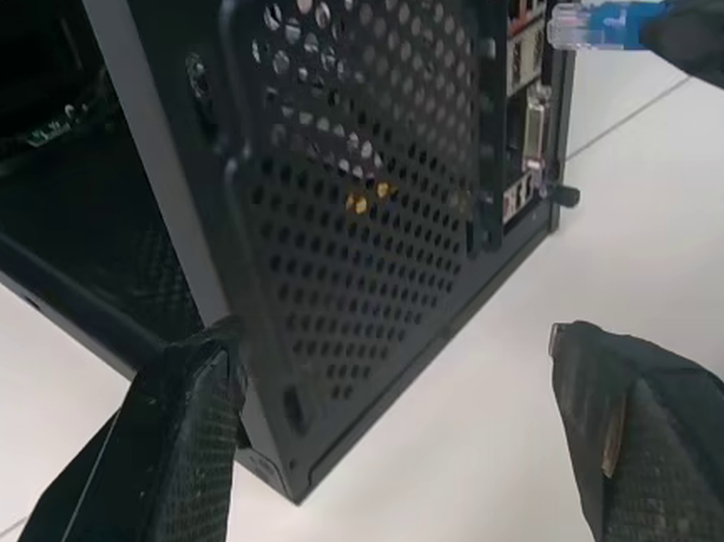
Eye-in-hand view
- Depth of point [453, 188] from the viewer?
(1) 35.2 cm
(2) 24.2 cm
- 2
- In terms of distance from the camera, by what margin does point [450, 281] exceed point [179, 12]?
(1) 8.6 cm
(2) 21.1 cm
(3) 13.5 cm
- 3
- From this vantage point, how far off is point [127, 49]?
(1) 7.8 cm
(2) 13.0 cm
(3) 4.6 cm
(4) 2.8 cm
- 2
